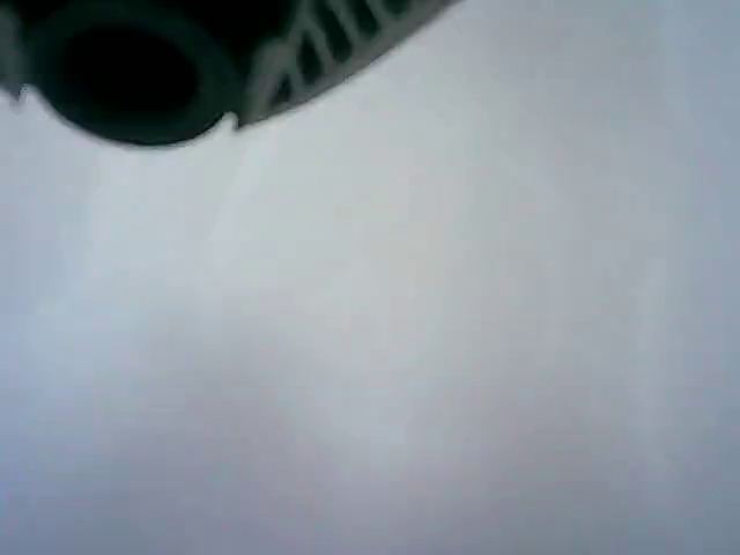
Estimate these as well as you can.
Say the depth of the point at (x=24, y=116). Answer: 18.1 cm
